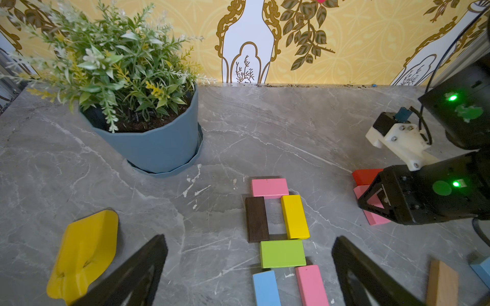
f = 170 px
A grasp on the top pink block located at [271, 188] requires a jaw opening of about 31 millimeters.
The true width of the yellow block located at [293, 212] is 32 millimeters.
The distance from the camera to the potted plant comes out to 159 millimeters.
